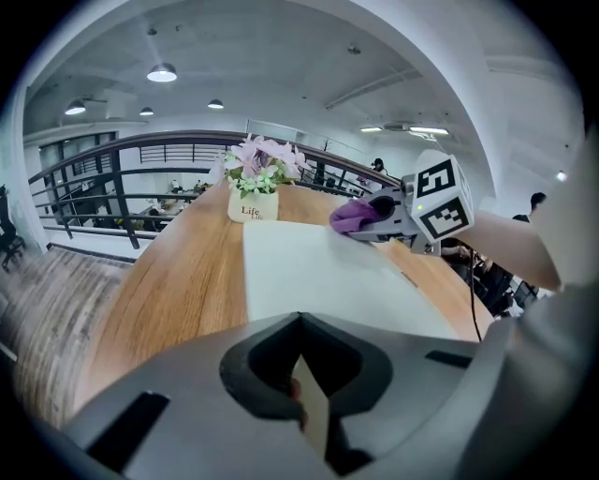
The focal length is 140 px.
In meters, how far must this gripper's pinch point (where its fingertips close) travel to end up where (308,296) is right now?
0.027

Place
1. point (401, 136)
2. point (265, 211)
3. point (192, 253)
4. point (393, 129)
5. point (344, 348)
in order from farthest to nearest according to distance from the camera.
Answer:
point (401, 136)
point (393, 129)
point (265, 211)
point (192, 253)
point (344, 348)

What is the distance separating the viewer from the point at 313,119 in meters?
4.154

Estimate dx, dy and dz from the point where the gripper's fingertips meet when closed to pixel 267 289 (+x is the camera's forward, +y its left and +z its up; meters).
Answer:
(0.024, 0.039, 0.006)

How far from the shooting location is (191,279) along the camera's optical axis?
169 millimetres

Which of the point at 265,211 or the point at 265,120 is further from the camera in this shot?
the point at 265,120

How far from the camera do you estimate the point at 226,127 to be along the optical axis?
380.2cm

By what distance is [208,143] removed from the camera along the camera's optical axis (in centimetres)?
64.6

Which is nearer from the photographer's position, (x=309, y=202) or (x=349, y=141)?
(x=309, y=202)

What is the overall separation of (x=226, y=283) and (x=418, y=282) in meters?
0.431

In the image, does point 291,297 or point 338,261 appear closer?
point 291,297

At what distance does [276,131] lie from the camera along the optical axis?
4.395 meters

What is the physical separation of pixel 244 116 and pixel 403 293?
19.417 ft

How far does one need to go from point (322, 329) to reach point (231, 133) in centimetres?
93.2

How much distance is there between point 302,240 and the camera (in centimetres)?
20.4

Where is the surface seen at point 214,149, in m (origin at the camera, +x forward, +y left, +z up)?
(3.560, 2.602, 2.858)

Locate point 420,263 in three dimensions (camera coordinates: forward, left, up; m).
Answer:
(0.384, -0.411, -0.077)

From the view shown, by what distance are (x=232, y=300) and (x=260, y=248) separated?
7.8cm

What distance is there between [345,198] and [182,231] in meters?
0.873

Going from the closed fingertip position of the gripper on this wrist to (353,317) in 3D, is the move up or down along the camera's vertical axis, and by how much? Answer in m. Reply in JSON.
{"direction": "down", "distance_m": 0.025}

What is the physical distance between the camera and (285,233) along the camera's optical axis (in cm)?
20.7

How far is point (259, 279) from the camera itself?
13.9cm

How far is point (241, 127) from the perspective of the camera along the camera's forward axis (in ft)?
12.866

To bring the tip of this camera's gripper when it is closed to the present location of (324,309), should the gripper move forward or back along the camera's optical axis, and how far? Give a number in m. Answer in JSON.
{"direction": "forward", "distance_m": 0.020}

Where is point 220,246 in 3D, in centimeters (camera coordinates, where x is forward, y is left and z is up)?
(24.1, 14.4, -0.9)

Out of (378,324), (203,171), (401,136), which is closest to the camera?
(378,324)

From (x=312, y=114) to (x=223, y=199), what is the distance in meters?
5.726
